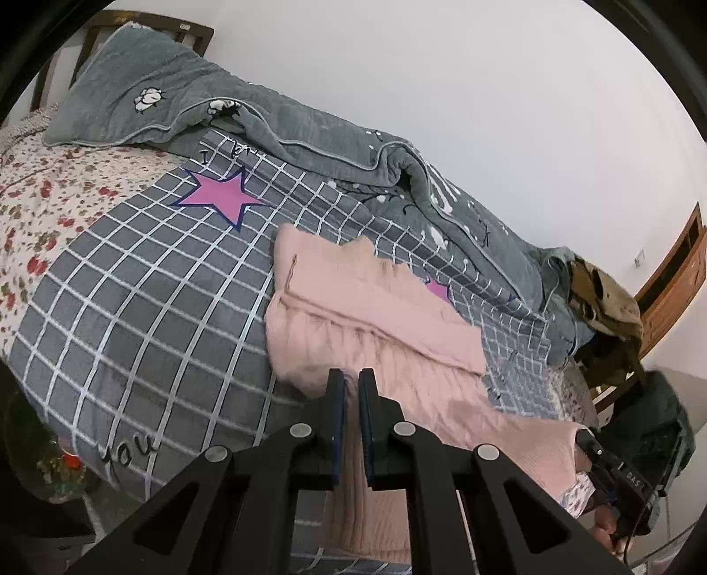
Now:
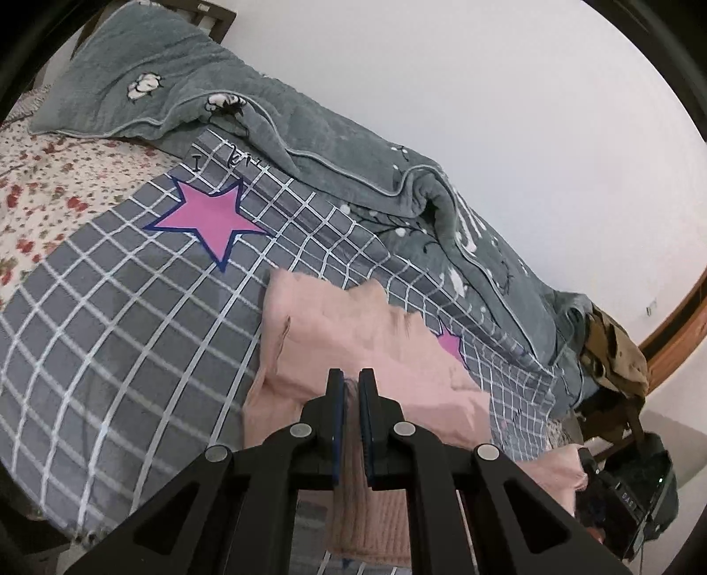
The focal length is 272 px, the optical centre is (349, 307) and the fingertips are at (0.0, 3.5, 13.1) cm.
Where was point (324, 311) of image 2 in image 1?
[323, 256]
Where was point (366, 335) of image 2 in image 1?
[361, 275]
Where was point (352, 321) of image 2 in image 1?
[347, 265]
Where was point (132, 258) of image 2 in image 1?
[164, 224]
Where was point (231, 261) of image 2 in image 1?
[244, 224]
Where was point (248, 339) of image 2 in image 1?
[264, 275]
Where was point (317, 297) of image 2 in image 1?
[316, 246]
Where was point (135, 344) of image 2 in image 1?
[174, 277]
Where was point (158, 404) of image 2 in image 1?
[195, 315]
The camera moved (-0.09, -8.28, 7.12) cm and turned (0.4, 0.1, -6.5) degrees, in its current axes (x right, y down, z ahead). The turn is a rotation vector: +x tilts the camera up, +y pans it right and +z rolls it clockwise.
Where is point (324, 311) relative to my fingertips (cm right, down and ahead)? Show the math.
In image 1: (323, 256)
Lens distortion: small
Corrected for the turn = (323, 256) rotated by (-0.4, -0.1, 6.5) degrees = (328, 255)
Disparity in y = 255 - 311 = -56 px
Pixels from centre = 255 - 307 = -52 px
Depth = (focal length * move down - pixels from centre * move ahead) / disparity = (272 * (-8.28) - (-52) * 7.12) / (-56) = (-2252.16 - (-370.24)) / (-56) = -1881.92 / (-56) = 33.6 cm
Right of the camera = (x - centre x) * depth / focal length = (324 - 349) * 33.6 / 272 = -3.1 cm
Down from the camera = (y - centre y) * depth / focal length = (311 - 307) * 33.6 / 272 = 0.5 cm
From the fingertips = (right, down, depth) - fingertips = (-3.1, 0.5, 33.6) - (0.0, 3.5, 13.1) = (-3.1, -3.0, 20.5) cm
Between the fingers? no
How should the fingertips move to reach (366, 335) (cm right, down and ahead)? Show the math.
In image 1: (361, 275)
Lens distortion: small
Corrected for the turn = (361, 275) rotated by (-0.4, -0.1, 6.5) degrees = (364, 278)
Disparity in y = 278 - 335 = -57 px
Pixels from centre = 278 - 307 = -29 px
Depth = (focal length * move down - pixels from centre * move ahead) / disparity = (272 * (-8.28) - (-29) * 7.12) / (-57) = (-2252.16 - (-206.48)) / (-57) = -2045.68 / (-57) = 35.9 cm
Right of the camera = (x - centre x) * depth / focal length = (366 - 349) * 35.9 / 272 = 2.2 cm
Down from the camera = (y - centre y) * depth / focal length = (335 - 307) * 35.9 / 272 = 3.7 cm
From the fingertips = (right, down, depth) - fingertips = (2.2, 3.7, 35.9) - (0.0, 3.5, 13.1) = (2.2, 0.2, 22.8) cm
Between the fingers? no
